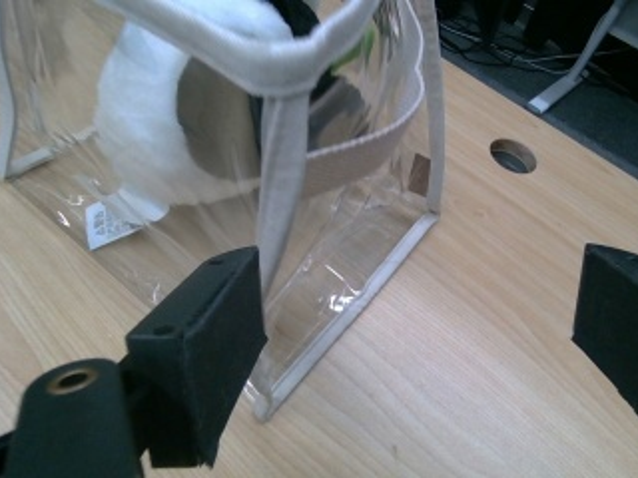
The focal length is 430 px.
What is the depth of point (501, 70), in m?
1.865
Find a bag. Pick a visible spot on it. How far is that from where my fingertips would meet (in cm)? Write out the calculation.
Where the fingertips would meet: at (416, 272), depth: about 11.2 cm
Bag: at (288, 86), depth: about 9.2 cm
Forward = object depth - fingertip depth = 9.2 - 11.2 = -2.0 cm
Right of the fingertips: about -2.9 cm
Down from the fingertips: about -4.1 cm
Total distance = sqrt(forward^2 + right^2 + down^2) = sqrt((-2.0)^2 + (-2.9)^2 + (-4.1)^2) = 5.4 cm
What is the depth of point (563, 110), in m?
1.767
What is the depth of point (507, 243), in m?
0.355
